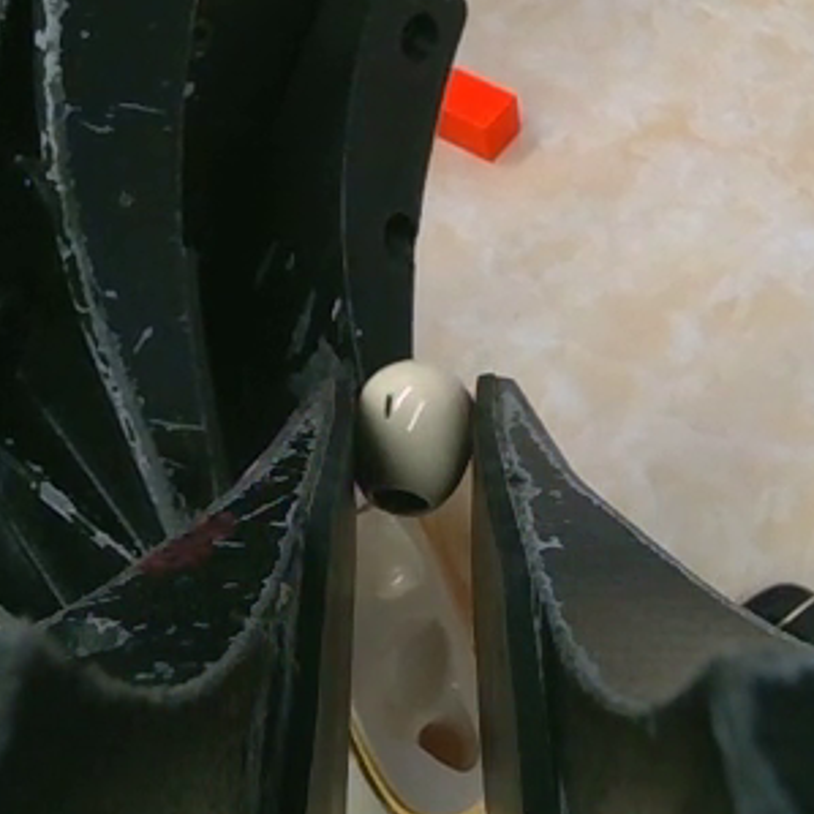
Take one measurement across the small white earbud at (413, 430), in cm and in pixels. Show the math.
Physical size ≈ 1.8 cm
Edges: (413, 360), (413, 513)
Apparent size = 513 - 360 = 153 px
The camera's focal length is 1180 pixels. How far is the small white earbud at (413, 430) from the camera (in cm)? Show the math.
Distance = focal length * physical size / apparent size = 1180 * 1.8 / 153 = 13.9 cm
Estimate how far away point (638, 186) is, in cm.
54.4
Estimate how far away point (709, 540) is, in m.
0.442
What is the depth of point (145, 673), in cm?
6.6
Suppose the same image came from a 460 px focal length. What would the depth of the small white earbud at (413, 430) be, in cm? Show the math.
Distance = focal length * physical size / apparent size = 460 * 1.8 / 153 = 5.4 cm
